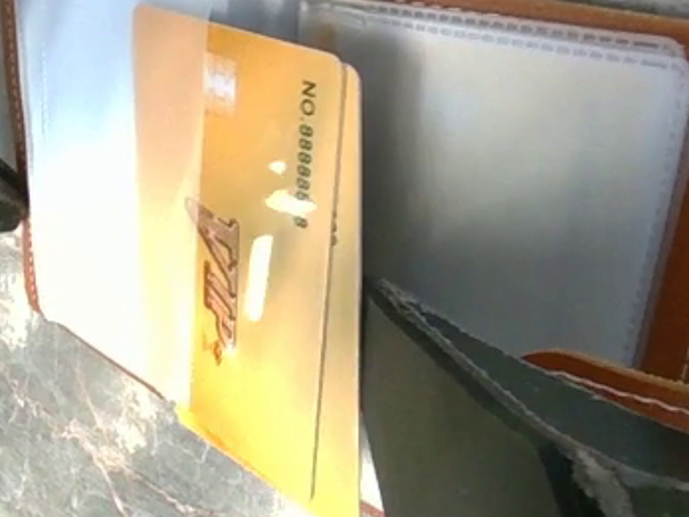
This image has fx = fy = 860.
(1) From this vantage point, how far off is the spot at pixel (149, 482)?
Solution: Close to 22.7 centimetres.
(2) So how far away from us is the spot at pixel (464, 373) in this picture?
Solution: Close to 10.5 centimetres.
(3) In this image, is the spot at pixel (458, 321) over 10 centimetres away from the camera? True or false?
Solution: True
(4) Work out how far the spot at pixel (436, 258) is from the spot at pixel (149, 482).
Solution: roughly 12.2 centimetres
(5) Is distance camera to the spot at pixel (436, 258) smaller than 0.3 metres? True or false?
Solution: True
